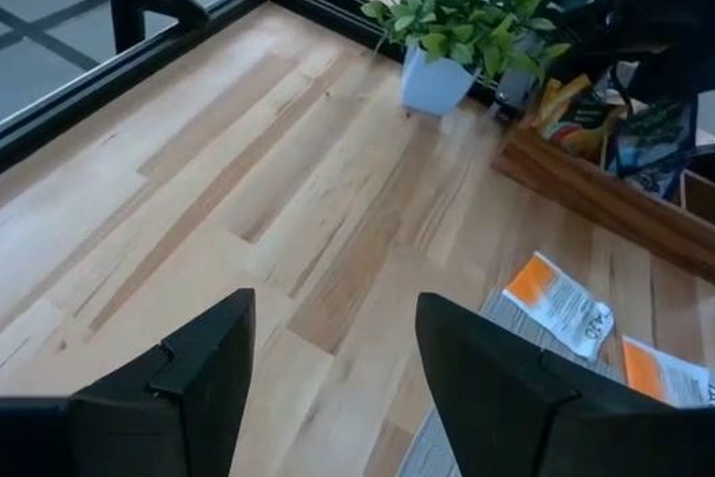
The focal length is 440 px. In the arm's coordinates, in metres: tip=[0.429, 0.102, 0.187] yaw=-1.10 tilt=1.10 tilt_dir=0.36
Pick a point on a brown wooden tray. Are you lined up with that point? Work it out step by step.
Brown wooden tray: pixel (688, 241)
Spot straight below the gripper: below the picture
Offset right in the picture ≈ 0.369 m
Offset up in the picture ≈ 0.203 m
Picture right, in the arm's axes = (cos(yaw), sin(yaw)) = (cos(-1.10), sin(-1.10)) = (0.454, -0.891)
Picture up, in the arm's axes = (-sin(yaw), cos(yaw)) = (0.891, 0.454)
Move = offset right × picture right + offset up × picture up = 0.369 × (0.454, -0.891) + 0.203 × (0.891, 0.454) = (0.348, -0.237) m
Target = tip + move = (0.429, 0.102) + (0.348, -0.237) = (0.777, -0.135) m
Distance to move = √(0.348² + (-0.237)²) = 0.421 m
Lined up (within 0.02 m)? 0.421 ≥ 0.02, so no
